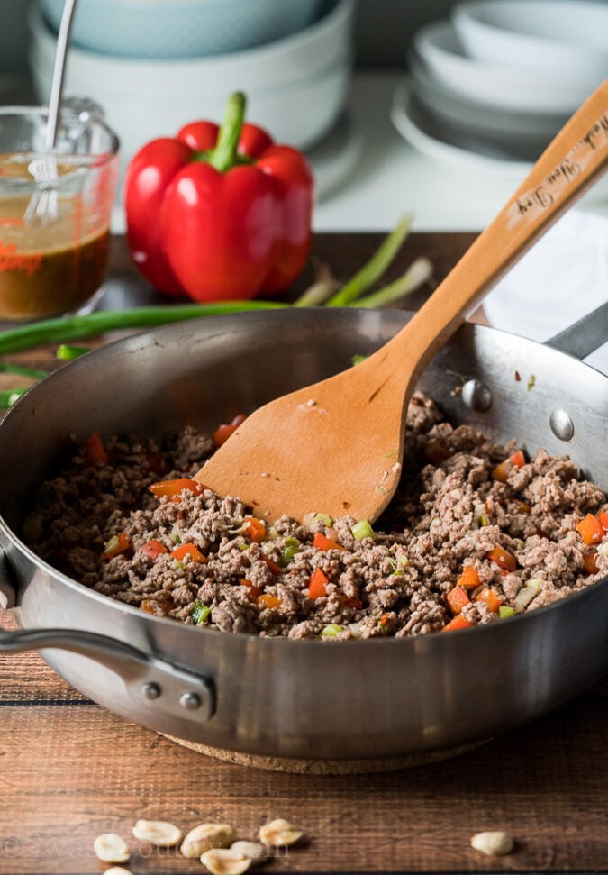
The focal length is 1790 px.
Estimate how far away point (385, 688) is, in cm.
57.7
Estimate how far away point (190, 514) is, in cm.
68.5
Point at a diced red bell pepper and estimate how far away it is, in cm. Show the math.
Location: (176, 487)
Endpoints: (149, 489), (203, 486)
Apparent span = sqrt((203 - 149)^2 + (489 - 486)^2) = 54 px
Actual span ≈ 2.1 cm
Depth = focal length * actual span / apparent span = 1790 * 2.1 / 54 = 69.6 cm
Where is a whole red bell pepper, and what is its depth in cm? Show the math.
Location: (219, 210)
Endpoints: (125, 205), (311, 215)
Apparent span = sqrt((311 - 125)^2 + (215 - 205)^2) = 186 px
Actual span ≈ 9.3 cm
Depth = focal length * actual span / apparent span = 1790 * 9.3 / 186 = 89.5 cm
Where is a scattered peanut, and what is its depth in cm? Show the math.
Location: (207, 839)
Endpoints: (179, 849), (233, 830)
Apparent span = sqrt((233 - 179)^2 + (849 - 830)^2) = 57 px
Actual span ≈ 1.9 cm
Depth = focal length * actual span / apparent span = 1790 * 1.9 / 57 = 59.7 cm
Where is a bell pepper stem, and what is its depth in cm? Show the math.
Location: (229, 134)
Endpoints: (220, 172), (240, 91)
Apparent span = sqrt((240 - 220)^2 + (172 - 91)^2) = 83 px
Actual span ≈ 4.2 cm
Depth = focal length * actual span / apparent span = 1790 * 4.2 / 83 = 90.6 cm
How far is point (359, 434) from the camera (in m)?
0.715
